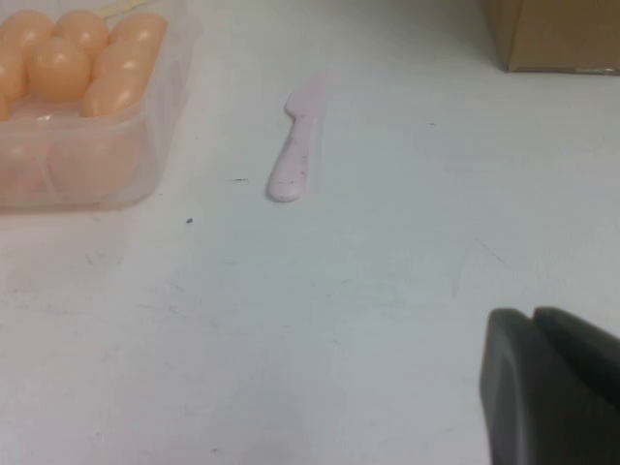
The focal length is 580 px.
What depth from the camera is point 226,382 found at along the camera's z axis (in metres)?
0.259

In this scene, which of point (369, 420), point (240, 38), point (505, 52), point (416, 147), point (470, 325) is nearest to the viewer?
point (369, 420)

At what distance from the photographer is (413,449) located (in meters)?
0.232

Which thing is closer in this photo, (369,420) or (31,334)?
(369,420)

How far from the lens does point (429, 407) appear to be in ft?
0.805

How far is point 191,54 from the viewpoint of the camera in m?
0.472

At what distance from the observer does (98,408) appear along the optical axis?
0.252 meters

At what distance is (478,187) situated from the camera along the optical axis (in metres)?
0.355

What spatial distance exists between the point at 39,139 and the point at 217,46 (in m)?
0.247

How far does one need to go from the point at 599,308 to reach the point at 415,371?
0.097 m

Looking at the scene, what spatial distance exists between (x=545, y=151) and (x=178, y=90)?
253mm

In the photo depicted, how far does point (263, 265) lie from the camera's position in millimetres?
312

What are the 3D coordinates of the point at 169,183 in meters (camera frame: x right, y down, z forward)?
(-0.084, -0.035, 0.371)

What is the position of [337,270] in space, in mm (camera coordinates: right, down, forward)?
(19, 17, 307)

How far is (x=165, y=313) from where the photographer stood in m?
0.290

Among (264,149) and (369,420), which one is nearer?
(369,420)

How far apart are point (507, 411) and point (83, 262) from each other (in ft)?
0.877

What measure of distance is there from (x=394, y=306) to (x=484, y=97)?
21.9 centimetres

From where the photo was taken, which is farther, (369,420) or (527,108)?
(527,108)

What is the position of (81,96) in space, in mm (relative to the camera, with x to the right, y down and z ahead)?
(-158, -103, 423)

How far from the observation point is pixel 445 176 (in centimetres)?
36.4

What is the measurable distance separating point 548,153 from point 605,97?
9.2cm

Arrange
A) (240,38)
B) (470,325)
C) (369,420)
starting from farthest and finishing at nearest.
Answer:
(240,38), (470,325), (369,420)
